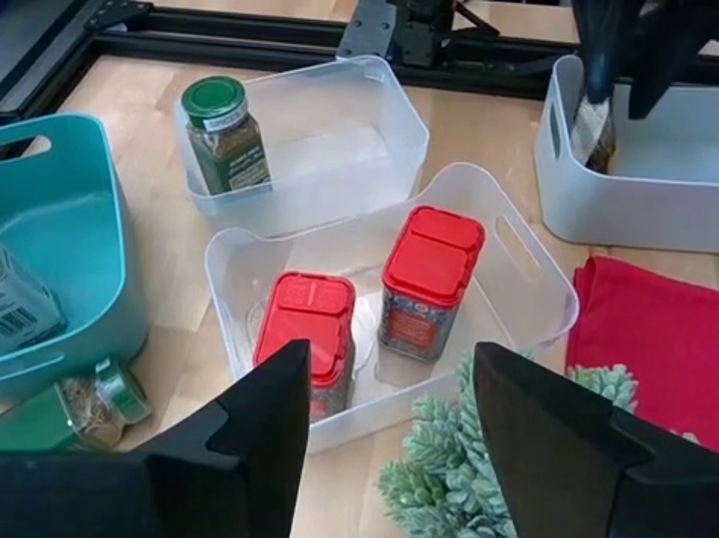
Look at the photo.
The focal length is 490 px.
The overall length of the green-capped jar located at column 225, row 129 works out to 8 cm.
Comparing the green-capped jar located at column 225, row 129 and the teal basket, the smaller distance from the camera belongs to the green-capped jar.
